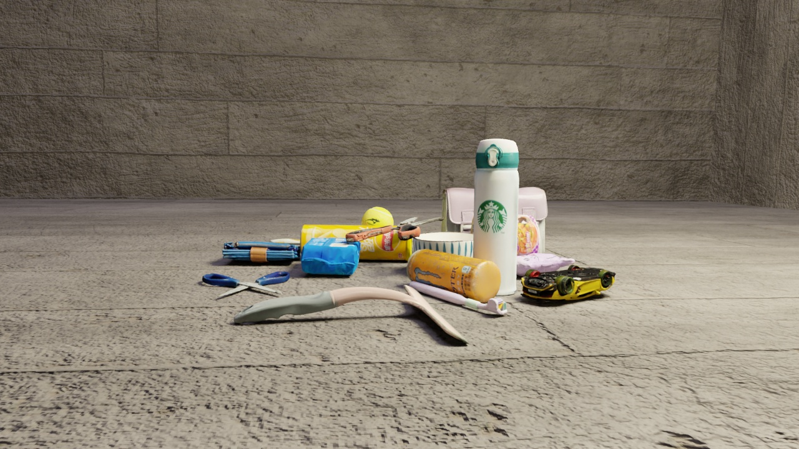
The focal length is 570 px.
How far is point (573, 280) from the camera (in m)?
0.792
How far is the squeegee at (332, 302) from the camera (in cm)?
68.8
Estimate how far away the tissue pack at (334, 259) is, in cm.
100.0
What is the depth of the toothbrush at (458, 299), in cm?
78.2
